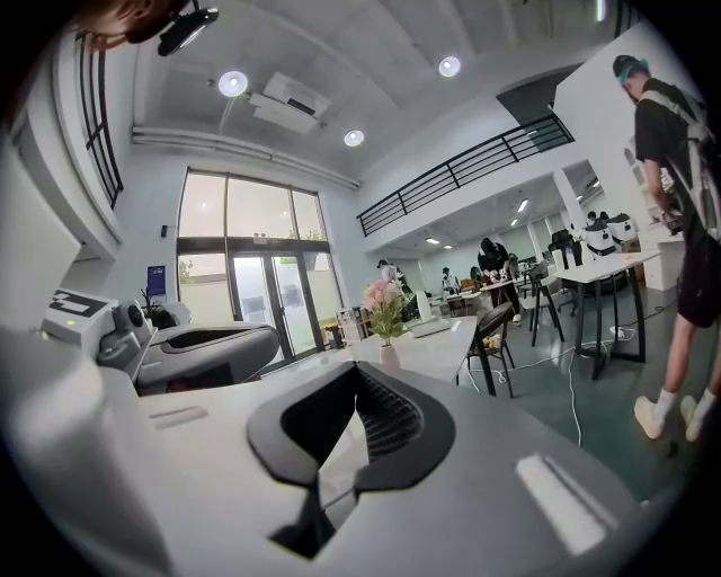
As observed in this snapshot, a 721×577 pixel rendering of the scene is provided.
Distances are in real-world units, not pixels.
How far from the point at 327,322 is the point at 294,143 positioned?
15.773ft

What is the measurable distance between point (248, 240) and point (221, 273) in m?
0.835

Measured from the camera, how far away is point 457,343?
601 millimetres

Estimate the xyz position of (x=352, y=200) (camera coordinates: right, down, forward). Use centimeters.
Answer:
(-23.7, -268.3, 521.3)

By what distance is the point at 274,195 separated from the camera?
3.679 m

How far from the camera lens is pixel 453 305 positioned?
3981 mm

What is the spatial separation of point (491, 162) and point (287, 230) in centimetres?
490.6

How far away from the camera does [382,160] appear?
4426 millimetres

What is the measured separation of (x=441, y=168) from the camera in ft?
11.291

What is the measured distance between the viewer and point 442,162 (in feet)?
11.084

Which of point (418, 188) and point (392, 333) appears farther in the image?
point (418, 188)

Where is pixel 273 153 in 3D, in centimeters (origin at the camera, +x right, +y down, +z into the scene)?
(-198.2, -296.3, 311.8)

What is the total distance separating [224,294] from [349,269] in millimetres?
2914

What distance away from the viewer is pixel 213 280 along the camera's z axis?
2.505 meters

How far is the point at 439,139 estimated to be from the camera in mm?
3271

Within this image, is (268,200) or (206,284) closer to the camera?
(206,284)

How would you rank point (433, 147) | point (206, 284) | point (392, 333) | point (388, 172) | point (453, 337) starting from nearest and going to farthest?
point (392, 333), point (453, 337), point (206, 284), point (433, 147), point (388, 172)
